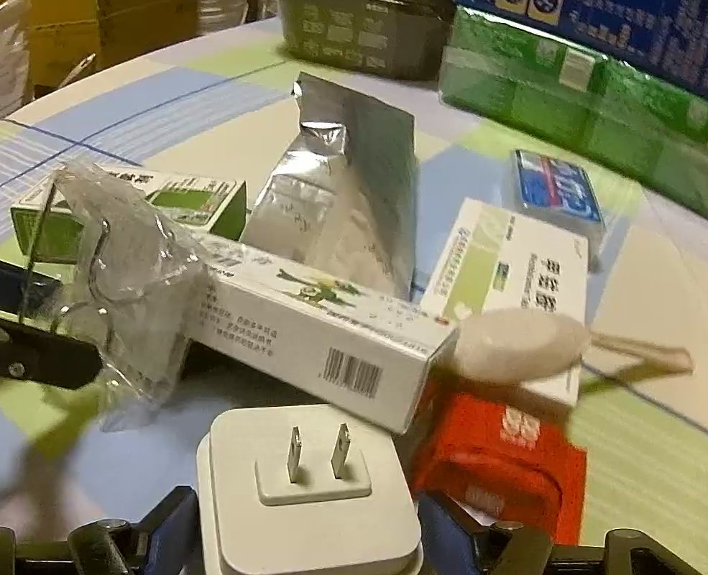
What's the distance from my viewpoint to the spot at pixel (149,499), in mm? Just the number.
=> 159
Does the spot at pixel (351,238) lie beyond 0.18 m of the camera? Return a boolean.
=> True
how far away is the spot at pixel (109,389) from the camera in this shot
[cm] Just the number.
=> 17.7
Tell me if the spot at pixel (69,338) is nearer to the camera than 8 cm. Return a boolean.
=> False
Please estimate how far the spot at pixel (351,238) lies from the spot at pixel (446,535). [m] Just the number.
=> 0.145
